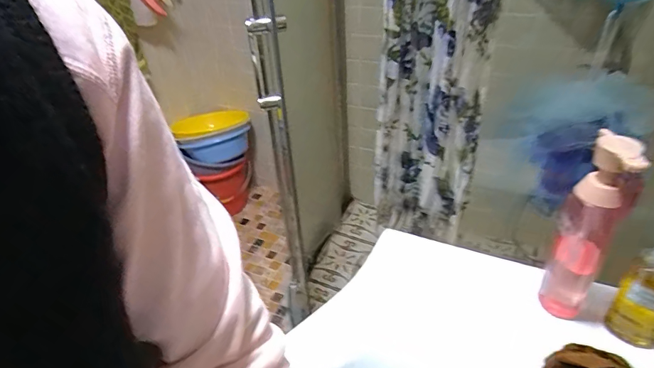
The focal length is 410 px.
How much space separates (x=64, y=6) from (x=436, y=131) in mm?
508

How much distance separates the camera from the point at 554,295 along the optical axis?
54.7 centimetres

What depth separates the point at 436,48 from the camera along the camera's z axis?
1.807 feet

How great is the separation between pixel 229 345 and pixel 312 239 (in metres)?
1.864

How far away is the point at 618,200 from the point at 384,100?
0.309 metres

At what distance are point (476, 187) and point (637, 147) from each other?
384 mm

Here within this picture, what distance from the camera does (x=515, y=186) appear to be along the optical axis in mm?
739

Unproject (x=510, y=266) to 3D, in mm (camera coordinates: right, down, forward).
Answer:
(267, 121, 597)

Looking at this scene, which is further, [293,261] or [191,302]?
[293,261]

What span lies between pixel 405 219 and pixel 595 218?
31.6 cm

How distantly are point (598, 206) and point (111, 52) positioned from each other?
18.85 inches

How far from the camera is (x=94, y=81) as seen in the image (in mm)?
181

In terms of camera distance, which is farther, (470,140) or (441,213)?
(441,213)

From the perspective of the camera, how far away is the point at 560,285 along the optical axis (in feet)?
1.798

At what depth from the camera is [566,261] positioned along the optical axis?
531 millimetres

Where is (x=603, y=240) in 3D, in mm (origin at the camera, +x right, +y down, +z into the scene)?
(327, 67, 485)

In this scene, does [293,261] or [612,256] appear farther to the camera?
[293,261]

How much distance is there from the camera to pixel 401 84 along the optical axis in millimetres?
598

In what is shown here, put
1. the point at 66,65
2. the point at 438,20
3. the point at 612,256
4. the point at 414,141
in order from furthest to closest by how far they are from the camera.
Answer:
1. the point at 612,256
2. the point at 414,141
3. the point at 438,20
4. the point at 66,65

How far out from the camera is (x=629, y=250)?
74.7cm

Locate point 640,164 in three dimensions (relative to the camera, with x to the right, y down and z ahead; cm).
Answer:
(30.1, -1.9, 39.3)

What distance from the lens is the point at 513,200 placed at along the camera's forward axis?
77.6 cm

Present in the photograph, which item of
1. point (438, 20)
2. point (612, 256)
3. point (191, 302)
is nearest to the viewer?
point (191, 302)
